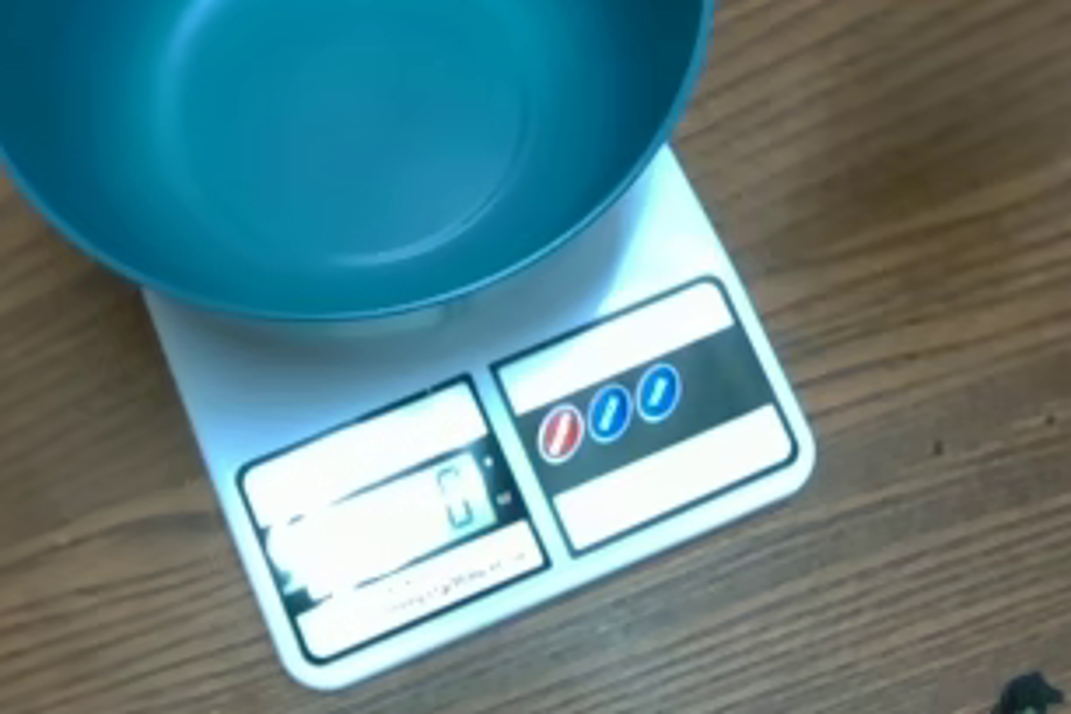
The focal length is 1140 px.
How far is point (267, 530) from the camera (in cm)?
29.5
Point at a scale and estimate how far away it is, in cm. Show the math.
Location: (484, 446)
Edges: (221, 501), (744, 292)
Apparent size = sqrt((744 - 221)**2 + (501 - 292)**2) = 563 px
Actual size ~ 15.1 cm
Distance = focal length * actual size / apparent size = 1140 * 15.1 / 563 = 30.6 cm
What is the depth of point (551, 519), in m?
0.297
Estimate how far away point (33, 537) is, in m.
0.317
